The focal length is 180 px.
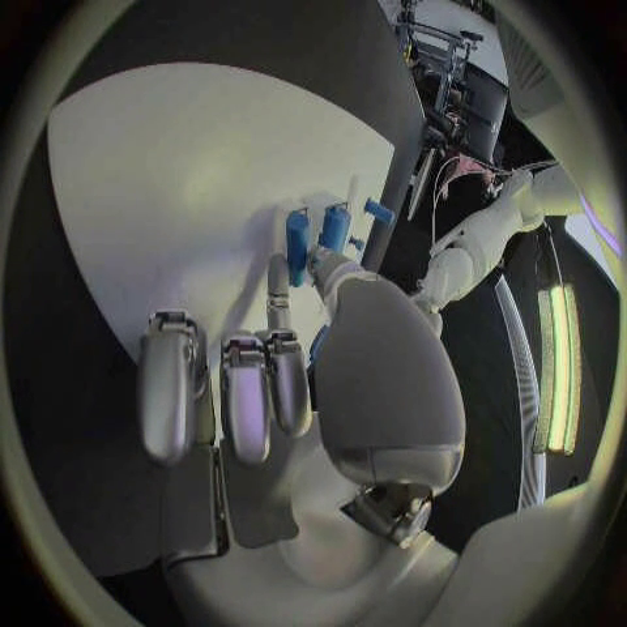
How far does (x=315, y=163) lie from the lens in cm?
12.1

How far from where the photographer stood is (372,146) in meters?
0.182

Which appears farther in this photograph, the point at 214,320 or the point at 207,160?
the point at 214,320

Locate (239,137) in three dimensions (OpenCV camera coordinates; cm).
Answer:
(-3.5, -7.1, 6.8)

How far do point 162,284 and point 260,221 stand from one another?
0.067 metres

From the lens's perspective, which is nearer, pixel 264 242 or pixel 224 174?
pixel 224 174

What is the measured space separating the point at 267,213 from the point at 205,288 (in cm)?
5.5

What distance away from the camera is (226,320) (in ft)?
0.399

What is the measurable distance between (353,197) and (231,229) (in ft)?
0.535

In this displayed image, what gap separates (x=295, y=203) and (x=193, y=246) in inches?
3.13

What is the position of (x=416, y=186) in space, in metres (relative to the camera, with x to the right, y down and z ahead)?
(1.015, -0.964, 1.346)

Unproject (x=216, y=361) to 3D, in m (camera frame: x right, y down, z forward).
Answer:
(-0.076, 0.032, 0.129)

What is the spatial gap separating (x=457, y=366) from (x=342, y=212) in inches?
64.24

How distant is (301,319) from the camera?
9.30 inches

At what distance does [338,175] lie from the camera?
0.153 m

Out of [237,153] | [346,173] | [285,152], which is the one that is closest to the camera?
[237,153]

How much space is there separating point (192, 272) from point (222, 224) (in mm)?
27

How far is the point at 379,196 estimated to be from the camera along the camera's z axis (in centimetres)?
28.1

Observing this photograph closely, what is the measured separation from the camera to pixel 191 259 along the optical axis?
79mm

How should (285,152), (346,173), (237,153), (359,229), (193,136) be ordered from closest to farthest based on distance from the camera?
(193,136), (237,153), (285,152), (346,173), (359,229)

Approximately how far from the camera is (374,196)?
10.21 inches

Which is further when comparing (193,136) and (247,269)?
(247,269)

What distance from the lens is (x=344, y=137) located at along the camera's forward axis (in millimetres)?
131
